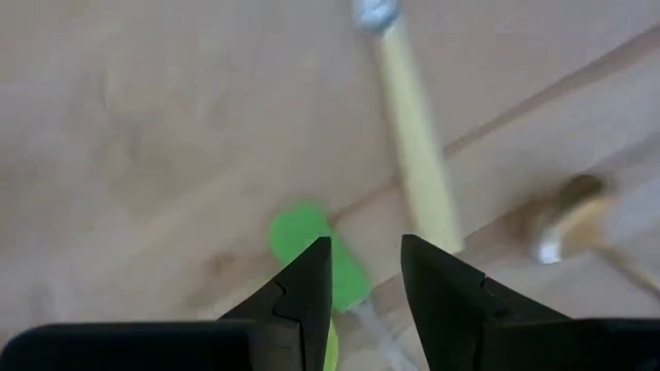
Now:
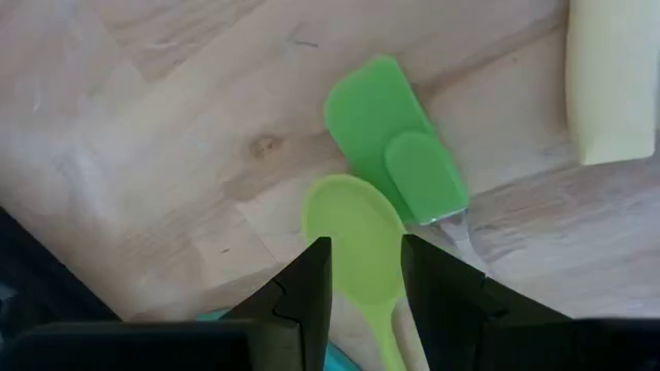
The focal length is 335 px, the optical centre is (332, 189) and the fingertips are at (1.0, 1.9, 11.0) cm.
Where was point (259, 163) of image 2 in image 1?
[217, 276]
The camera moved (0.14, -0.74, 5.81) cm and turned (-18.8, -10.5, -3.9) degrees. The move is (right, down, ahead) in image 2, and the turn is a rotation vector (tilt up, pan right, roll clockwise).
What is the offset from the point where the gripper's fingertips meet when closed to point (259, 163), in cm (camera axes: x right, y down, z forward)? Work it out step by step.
Same point in image 1: (217, 276)
Lens distortion: small
Corrected for the turn = (217, 276) rotated by (18.8, 10.5, 3.9) degrees = (283, 157)
Disparity in x = 283 - 259 = 24 px
Pixels from centre = 283 - 332 = -49 px
Depth = (focal length * move right - pixels from centre * move ahead) / disparity = (335 * 0.14 - (-49) * 5.81) / 24 = (46.9 - (-284.69)) / 24 = 331.59 / 24 = 13.8 cm
Right of the camera = (x - centre x) * depth / focal length = (259 - 332) * 13.8 / 335 = -3.0 cm
Down from the camera = (y - centre y) * depth / focal length = (163 - 189) * 13.8 / 335 = -1.1 cm
From the fingertips = (right, down, depth) - fingertips = (-3.0, -1.1, 13.8) - (1.0, 1.9, 11.0) = (-4.0, -3.0, 2.8) cm
Between the fingers? no
